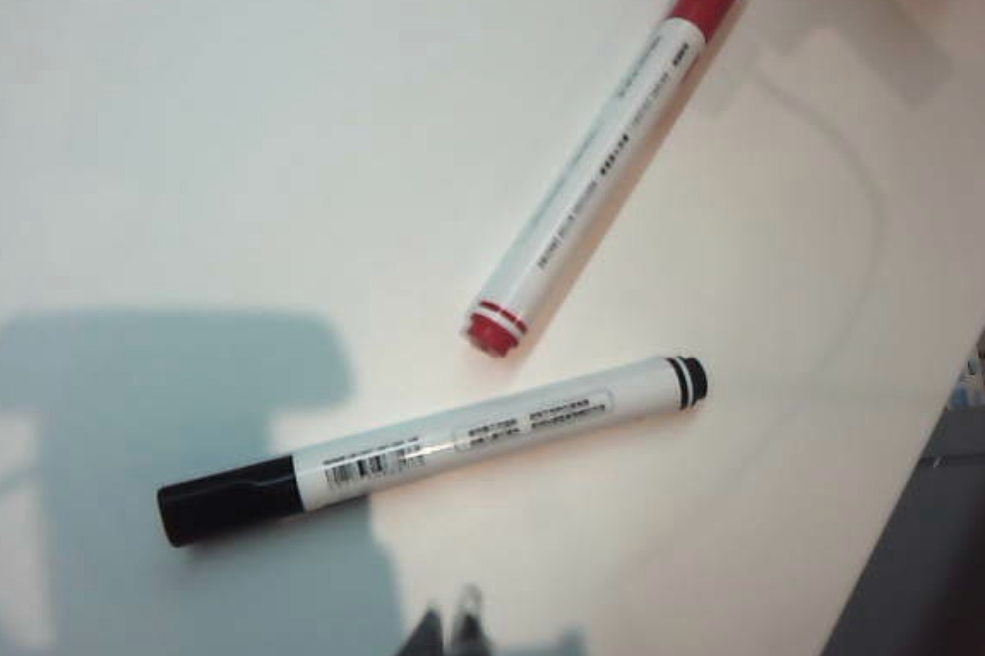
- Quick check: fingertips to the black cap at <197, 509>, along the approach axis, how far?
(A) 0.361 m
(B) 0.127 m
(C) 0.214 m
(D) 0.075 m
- D
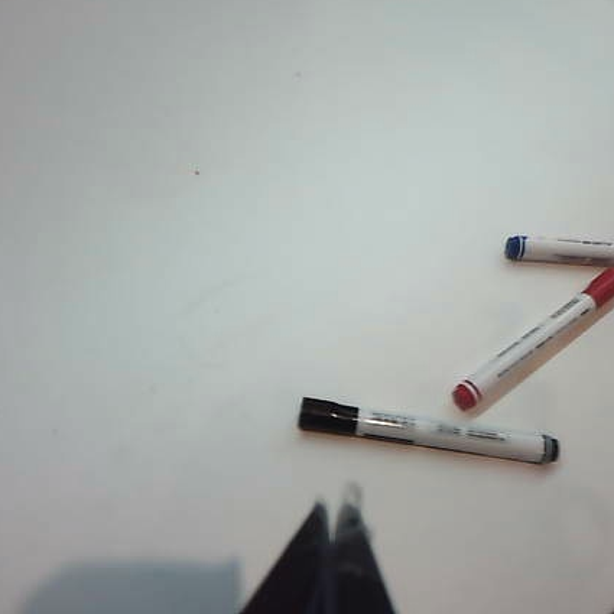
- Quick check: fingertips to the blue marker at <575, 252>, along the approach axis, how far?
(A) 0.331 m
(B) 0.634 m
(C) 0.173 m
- A
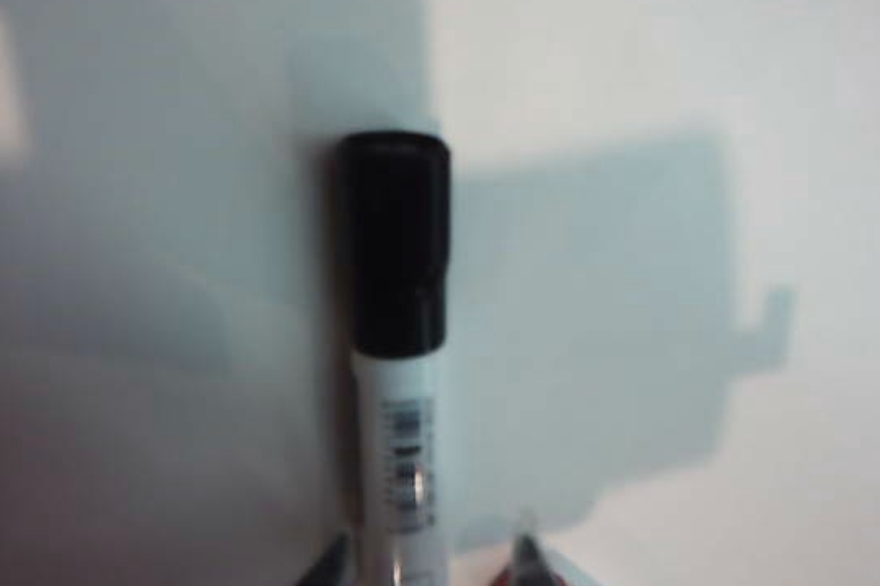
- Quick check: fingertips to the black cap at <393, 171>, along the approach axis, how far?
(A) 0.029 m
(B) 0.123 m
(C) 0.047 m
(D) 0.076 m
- A
